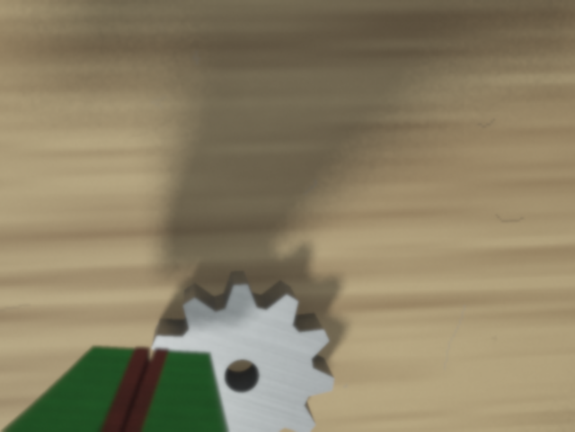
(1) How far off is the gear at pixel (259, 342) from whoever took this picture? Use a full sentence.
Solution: Along the camera's viewing axis, the gear at pixel (259, 342) is 12.2 cm out.
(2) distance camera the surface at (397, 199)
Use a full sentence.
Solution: The distance from the camera to the surface at (397, 199) is 13.1 cm.
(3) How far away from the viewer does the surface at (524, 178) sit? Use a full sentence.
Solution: The depth at the surface at (524, 178) is 13.4 cm.
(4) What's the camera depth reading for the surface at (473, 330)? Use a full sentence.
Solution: In this image, the depth of the surface at (473, 330) is roughly 13.8 cm.
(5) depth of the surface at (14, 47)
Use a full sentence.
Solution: The estimated depth of the surface at (14, 47) from the camera is 11.7 cm.
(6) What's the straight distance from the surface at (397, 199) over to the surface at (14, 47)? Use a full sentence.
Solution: The segment joining the surface at (397, 199) and the surface at (14, 47) has a length of 7.5 cm.
